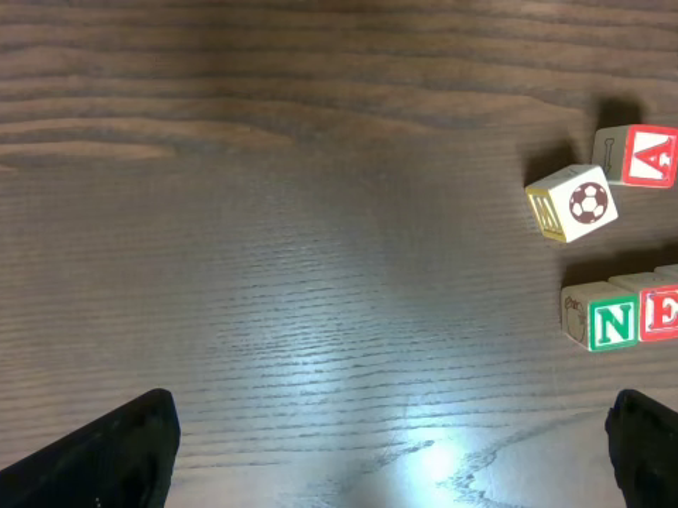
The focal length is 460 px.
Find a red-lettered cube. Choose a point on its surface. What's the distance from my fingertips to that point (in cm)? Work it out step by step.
Where the fingertips would meet: at (384, 417), depth: about 9.5 cm
Red-lettered cube: at (634, 148), depth: about 23.0 cm
Ahead = object depth - fingertip depth = 23.0 - 9.5 = 13.5 cm
Right of the fingertips: about 12.5 cm
Down from the fingertips: about -8.7 cm
Total distance = sqrt(ahead^2 + right^2 + down^2) = sqrt(13.5^2 + 12.5^2 + (-8.7)^2) = 20.4 cm
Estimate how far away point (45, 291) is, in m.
0.236
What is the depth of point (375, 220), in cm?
25.0
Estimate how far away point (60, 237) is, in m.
0.232
